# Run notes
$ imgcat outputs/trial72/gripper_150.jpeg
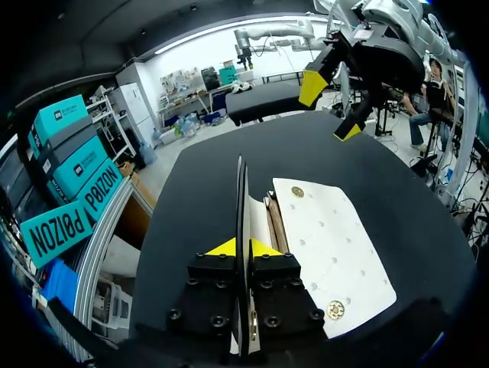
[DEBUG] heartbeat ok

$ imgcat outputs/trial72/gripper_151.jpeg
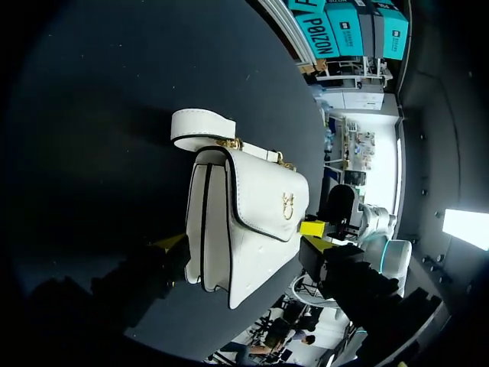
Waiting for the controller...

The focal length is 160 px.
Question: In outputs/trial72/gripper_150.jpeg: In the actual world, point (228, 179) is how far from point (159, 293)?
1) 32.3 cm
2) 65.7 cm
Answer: 1

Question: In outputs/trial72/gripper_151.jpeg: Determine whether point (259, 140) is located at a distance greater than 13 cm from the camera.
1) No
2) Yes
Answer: 2

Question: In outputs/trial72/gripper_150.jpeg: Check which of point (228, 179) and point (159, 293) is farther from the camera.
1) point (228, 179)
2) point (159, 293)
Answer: 1

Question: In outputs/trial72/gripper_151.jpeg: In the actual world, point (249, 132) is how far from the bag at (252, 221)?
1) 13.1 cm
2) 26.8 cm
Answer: 1

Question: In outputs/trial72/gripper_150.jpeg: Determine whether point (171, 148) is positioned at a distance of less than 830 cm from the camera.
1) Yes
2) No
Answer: 1

